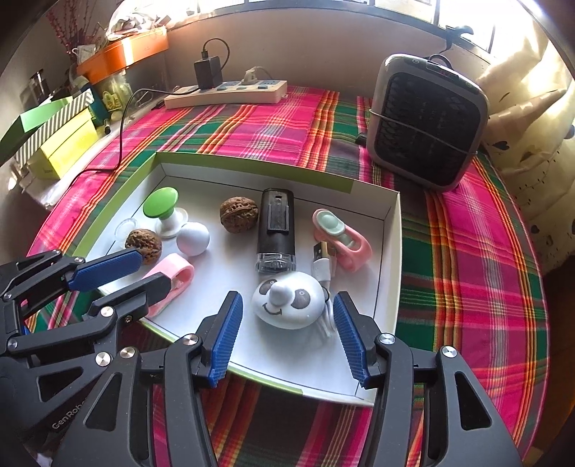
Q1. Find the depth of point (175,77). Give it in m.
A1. 0.441m

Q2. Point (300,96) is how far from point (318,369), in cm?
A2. 41.9cm

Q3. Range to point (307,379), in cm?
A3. 11.6cm

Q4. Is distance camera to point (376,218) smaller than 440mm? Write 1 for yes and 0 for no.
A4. 1

